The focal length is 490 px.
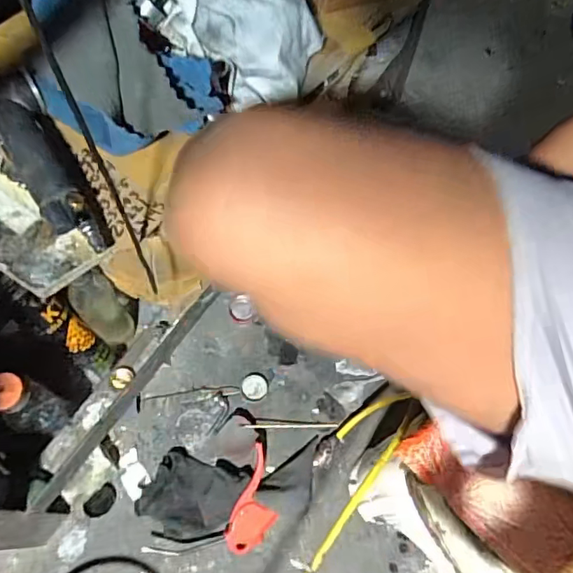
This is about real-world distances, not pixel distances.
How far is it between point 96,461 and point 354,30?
0.617 m

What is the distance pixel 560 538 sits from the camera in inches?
16.32

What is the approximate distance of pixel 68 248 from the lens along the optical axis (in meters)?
0.430

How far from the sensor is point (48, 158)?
0.425 meters

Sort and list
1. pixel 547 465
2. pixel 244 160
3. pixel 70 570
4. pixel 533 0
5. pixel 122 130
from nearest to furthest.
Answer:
1. pixel 244 160
2. pixel 547 465
3. pixel 122 130
4. pixel 70 570
5. pixel 533 0

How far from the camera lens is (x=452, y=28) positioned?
1125 millimetres

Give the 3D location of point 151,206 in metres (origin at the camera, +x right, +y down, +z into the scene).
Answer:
(-0.124, -0.073, 0.451)

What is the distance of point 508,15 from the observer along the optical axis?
46.16 inches

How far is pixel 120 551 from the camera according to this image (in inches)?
24.63

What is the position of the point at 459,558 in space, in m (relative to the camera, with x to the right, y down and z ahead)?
(0.160, 0.251, 0.455)

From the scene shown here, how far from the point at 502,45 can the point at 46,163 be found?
944 mm

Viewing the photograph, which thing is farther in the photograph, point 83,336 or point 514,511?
point 83,336

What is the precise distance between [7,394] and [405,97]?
834mm

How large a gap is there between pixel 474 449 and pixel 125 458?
1.565 ft

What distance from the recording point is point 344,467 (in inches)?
26.88

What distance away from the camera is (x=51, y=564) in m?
0.616

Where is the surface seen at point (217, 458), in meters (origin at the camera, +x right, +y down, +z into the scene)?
(-0.095, 0.236, 0.678)

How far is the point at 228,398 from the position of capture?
711 mm

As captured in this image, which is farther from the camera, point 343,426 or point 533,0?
point 533,0

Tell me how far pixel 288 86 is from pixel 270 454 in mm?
488

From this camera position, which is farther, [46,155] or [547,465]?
[46,155]

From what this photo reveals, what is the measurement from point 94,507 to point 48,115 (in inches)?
19.00

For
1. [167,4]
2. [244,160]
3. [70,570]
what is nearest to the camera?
[244,160]
